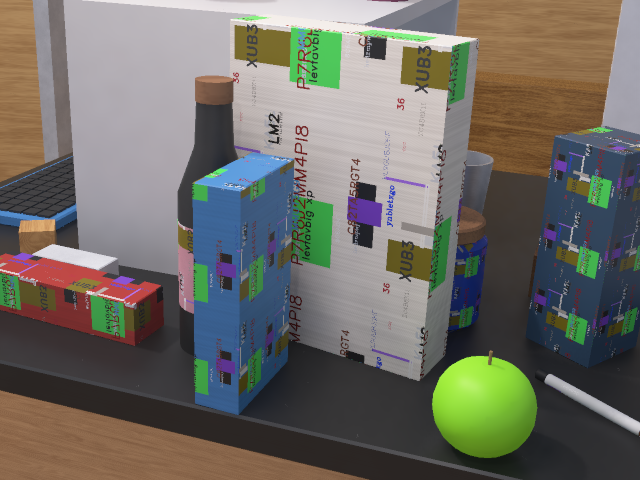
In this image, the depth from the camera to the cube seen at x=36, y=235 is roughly eighty-nine centimetres.
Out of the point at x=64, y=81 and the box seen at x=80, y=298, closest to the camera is the box seen at x=80, y=298.
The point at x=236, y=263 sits sixty centimetres from the camera.
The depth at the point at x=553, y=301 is seventy-five centimetres.
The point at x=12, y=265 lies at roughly seventy-nine centimetres from the camera.
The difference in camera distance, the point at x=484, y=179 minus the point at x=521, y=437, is thirty-four centimetres.
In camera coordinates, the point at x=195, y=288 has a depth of sixty-two centimetres.
